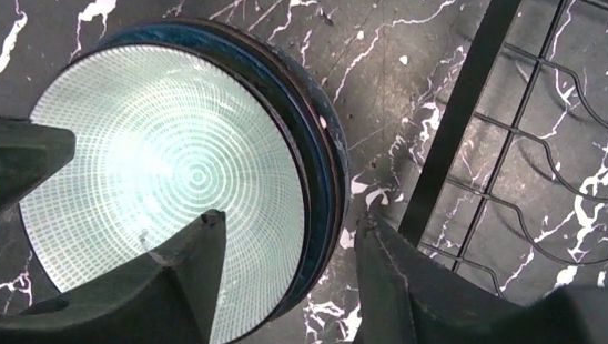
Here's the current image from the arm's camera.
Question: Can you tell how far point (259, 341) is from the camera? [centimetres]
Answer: Somewhere near 29.2 centimetres.

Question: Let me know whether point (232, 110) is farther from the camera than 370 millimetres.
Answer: no

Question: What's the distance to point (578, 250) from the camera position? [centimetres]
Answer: 26.4 centimetres from the camera.

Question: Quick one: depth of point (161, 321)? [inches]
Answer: Somewhere near 3.4 inches.

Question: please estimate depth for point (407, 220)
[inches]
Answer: Somewhere near 9.8 inches.

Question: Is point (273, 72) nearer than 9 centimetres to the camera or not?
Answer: no

